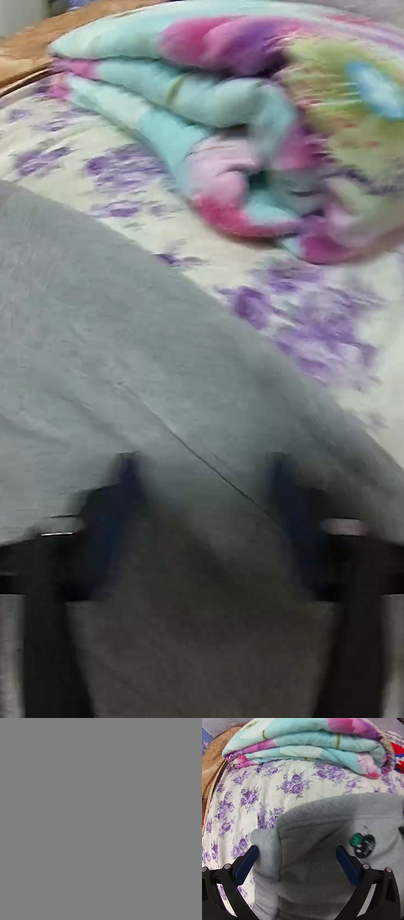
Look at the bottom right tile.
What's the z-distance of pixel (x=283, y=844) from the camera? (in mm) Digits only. 113
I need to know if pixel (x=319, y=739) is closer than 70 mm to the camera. no
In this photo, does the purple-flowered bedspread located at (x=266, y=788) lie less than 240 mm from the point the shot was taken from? yes
